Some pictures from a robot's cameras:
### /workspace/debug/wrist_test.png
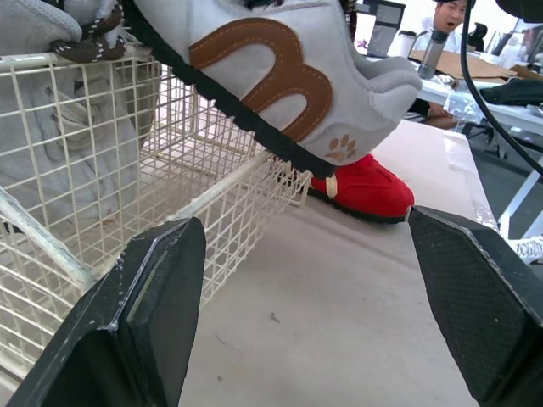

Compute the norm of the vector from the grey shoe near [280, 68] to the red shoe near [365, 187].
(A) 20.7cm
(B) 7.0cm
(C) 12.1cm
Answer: A
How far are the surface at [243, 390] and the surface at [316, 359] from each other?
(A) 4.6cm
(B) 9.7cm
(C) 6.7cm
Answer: A
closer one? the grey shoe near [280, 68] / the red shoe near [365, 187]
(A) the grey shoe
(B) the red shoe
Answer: A
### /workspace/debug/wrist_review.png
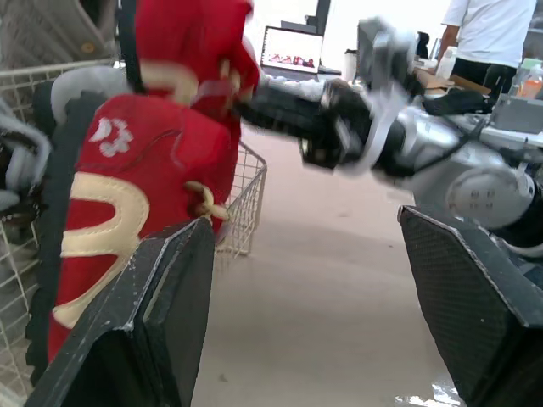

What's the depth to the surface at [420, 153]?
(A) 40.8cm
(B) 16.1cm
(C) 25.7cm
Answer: C
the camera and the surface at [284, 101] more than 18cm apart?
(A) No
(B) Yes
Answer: B
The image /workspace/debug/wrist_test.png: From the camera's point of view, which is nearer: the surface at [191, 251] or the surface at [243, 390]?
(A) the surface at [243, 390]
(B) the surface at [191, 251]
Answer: B
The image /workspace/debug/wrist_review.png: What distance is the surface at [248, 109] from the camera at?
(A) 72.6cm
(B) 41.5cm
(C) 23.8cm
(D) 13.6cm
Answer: C
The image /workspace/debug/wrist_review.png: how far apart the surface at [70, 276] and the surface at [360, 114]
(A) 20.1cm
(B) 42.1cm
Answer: A
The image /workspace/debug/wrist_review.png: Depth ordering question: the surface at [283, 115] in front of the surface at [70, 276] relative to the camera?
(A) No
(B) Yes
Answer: A
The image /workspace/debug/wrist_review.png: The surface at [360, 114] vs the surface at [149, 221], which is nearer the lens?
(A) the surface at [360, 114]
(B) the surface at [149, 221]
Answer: B
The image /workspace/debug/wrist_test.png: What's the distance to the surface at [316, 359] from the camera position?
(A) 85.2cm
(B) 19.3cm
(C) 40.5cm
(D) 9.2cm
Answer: B
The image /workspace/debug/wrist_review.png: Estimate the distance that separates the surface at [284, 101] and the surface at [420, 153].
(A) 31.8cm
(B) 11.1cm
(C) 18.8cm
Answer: B
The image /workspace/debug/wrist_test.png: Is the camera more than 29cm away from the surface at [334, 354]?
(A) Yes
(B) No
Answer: B
